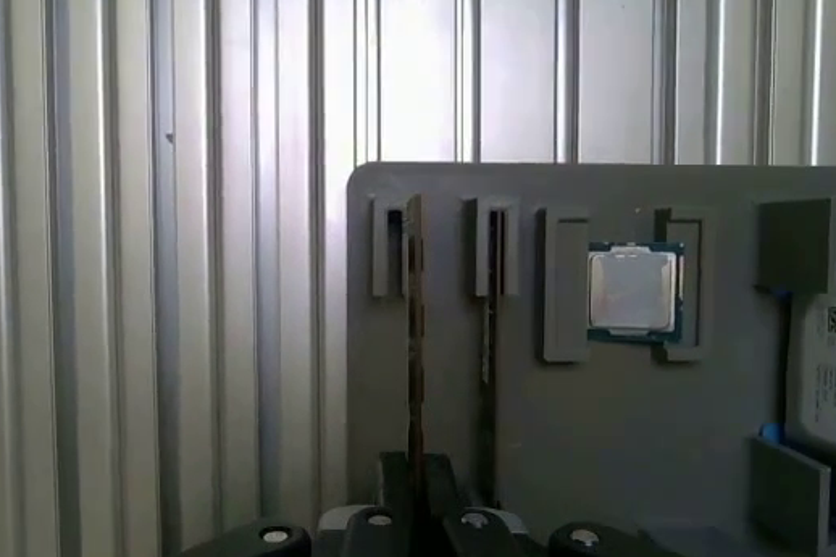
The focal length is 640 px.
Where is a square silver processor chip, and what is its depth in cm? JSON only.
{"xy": [633, 276], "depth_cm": 23.6}
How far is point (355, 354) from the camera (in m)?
0.242
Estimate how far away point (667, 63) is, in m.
0.250
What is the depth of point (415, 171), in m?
0.240
